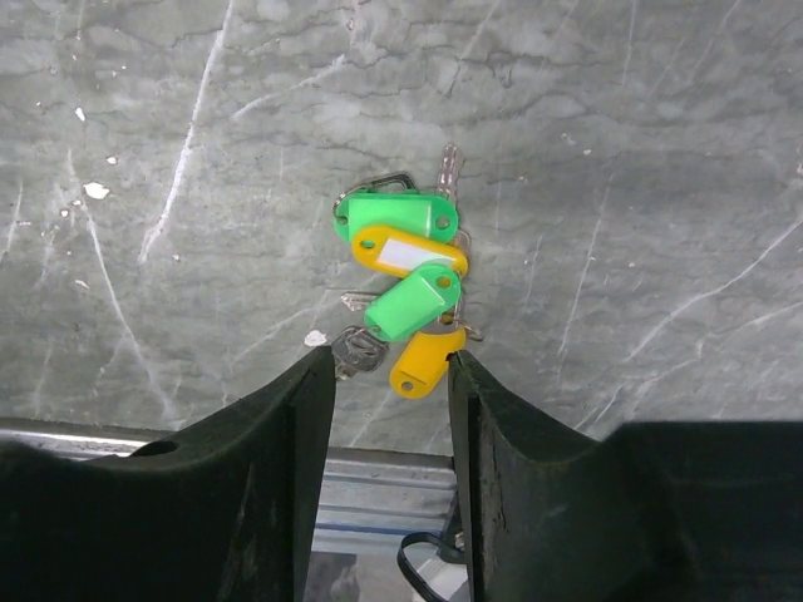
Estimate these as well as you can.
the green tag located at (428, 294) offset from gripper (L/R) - 1.0 cm right
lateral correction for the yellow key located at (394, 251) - 0.4 cm left
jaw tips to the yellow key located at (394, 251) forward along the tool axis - 5.8 cm
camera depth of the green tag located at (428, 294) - 20.8 cm
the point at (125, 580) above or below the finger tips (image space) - below
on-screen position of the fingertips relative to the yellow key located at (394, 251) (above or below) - below
